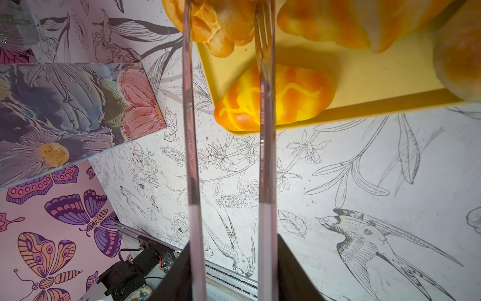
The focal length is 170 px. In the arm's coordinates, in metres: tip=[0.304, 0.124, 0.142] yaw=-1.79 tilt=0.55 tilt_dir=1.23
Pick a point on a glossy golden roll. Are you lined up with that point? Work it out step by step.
Glossy golden roll: at (221, 26)
Spot straight below the gripper: (296, 152)
Offset right in the picture: about -0.052 m
Offset up in the picture: about 0.112 m
Picture right, in the arm's axes = (cos(yaw), sin(yaw)) = (cos(-1.79), sin(-1.79)) = (-0.217, -0.976)
Picture up, in the arm's axes = (-sin(yaw), cos(yaw)) = (0.976, -0.217)
Move = offset right * picture right + offset up * picture up = -0.052 * (-0.217, -0.976) + 0.112 * (0.976, -0.217) = (0.121, 0.026) m
Target = tip + move = (0.304, 0.124) + (0.121, 0.026) = (0.425, 0.150) m
Distance to move = sqrt(0.121^2 + 0.026^2) = 0.124 m
Lined up (within 0.02 m)? 0.124 >= 0.02, so no
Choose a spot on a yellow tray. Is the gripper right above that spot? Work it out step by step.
Yellow tray: at (364, 78)
Spot straight below the gripper: (296, 152)
Offset right in the picture: about 0.048 m
Offset up in the picture: about 0.078 m
Picture right, in the arm's axes = (cos(yaw), sin(yaw)) = (cos(-1.79), sin(-1.79)) = (-0.217, -0.976)
Picture up, in the arm's axes = (-sin(yaw), cos(yaw)) = (0.976, -0.217)
Move = offset right * picture right + offset up * picture up = 0.048 * (-0.217, -0.976) + 0.078 * (0.976, -0.217) = (0.066, -0.064) m
Target = tip + move = (0.304, 0.124) + (0.066, -0.064) = (0.370, 0.060) m
Distance to move = sqrt(0.066^2 + (-0.064)^2) = 0.092 m
Lined up (within 0.02 m)? 0.092 >= 0.02, so no
